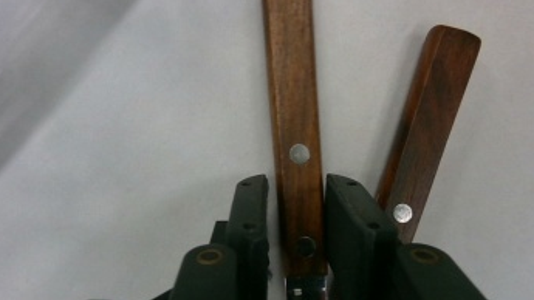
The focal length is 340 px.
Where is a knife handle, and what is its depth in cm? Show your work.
Location: (287, 92)
Edges: (272, 135), (317, 133)
Apparent size = √((317 − 272)² + (135 − 133)²) = 45 px
Actual size ≈ 1.2 cm
Depth = focal length × actual size / apparent size = 340 × 1.2 / 45 = 9.1 cm
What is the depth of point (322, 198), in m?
0.09
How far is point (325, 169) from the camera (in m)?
0.11
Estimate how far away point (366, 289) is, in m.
0.07
